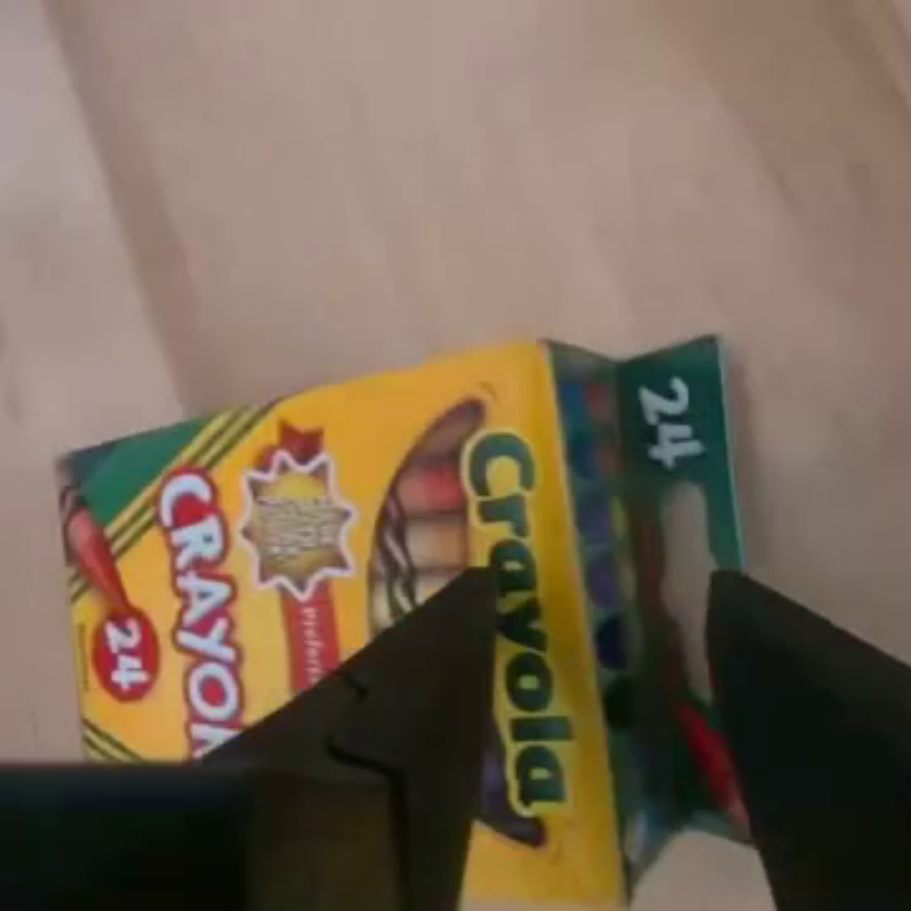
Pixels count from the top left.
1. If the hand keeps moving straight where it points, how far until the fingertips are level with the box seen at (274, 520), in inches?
0.6
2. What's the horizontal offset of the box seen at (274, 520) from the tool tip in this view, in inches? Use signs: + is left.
+2.0
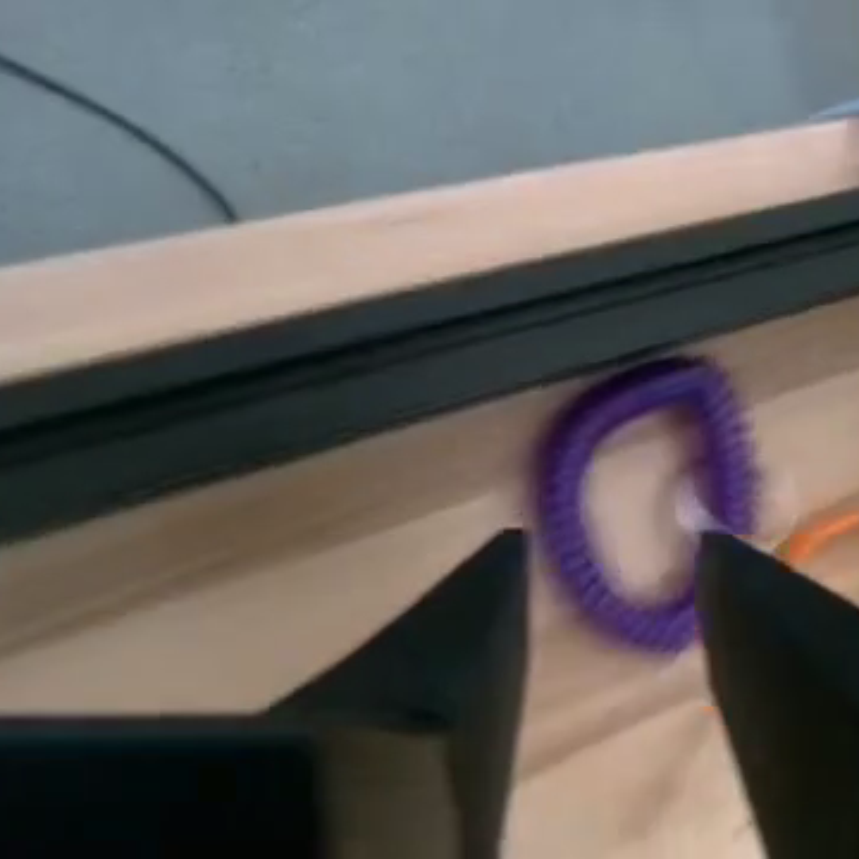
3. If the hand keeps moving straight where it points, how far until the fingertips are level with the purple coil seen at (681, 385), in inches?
1.9
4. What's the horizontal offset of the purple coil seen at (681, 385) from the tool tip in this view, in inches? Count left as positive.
-0.6
